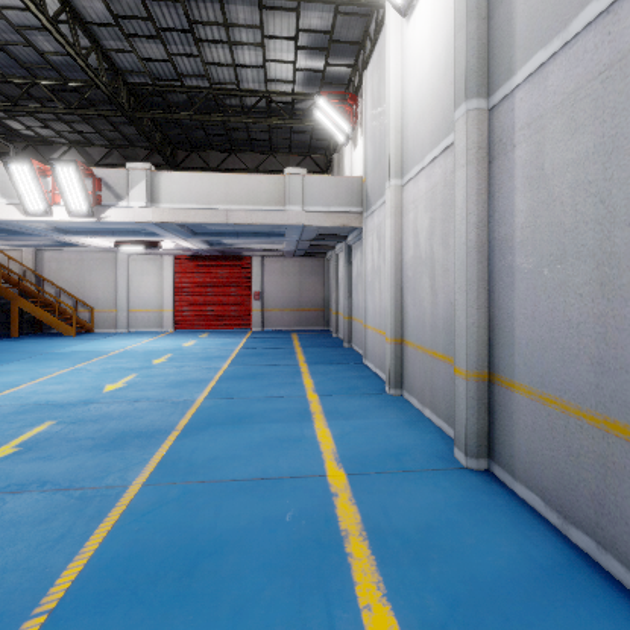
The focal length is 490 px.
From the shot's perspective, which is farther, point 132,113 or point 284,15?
point 132,113

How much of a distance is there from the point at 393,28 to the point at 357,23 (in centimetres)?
443

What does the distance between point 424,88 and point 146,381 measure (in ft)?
27.0

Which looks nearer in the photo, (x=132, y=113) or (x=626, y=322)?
(x=626, y=322)

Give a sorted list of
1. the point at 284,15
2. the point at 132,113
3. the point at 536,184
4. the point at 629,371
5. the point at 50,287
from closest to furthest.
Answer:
the point at 629,371 → the point at 536,184 → the point at 284,15 → the point at 132,113 → the point at 50,287

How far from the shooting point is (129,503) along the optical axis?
479 cm

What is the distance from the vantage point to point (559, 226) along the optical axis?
386cm

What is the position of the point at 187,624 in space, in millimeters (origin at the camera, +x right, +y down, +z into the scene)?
(-745, 1833, 3052)

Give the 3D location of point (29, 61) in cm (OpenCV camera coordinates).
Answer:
(-888, -798, 1555)

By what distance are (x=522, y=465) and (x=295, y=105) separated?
1713cm

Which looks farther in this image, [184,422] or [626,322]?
[184,422]

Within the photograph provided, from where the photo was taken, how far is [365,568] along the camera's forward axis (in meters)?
3.56

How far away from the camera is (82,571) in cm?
367

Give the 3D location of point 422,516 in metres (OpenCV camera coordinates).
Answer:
(0.96, 1.77, 4.31)

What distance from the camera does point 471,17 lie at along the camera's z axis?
16.9 ft

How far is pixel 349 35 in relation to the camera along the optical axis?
13261 millimetres

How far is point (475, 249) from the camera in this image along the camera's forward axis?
206 inches

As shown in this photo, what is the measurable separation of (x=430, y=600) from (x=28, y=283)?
25.7 meters

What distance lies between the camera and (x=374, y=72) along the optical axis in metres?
11.7

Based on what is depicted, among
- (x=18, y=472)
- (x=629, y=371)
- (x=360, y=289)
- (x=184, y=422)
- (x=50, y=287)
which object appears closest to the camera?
(x=629, y=371)

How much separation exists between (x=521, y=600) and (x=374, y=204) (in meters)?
9.89

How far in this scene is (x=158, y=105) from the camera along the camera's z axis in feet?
62.1

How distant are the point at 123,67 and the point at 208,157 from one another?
889 cm
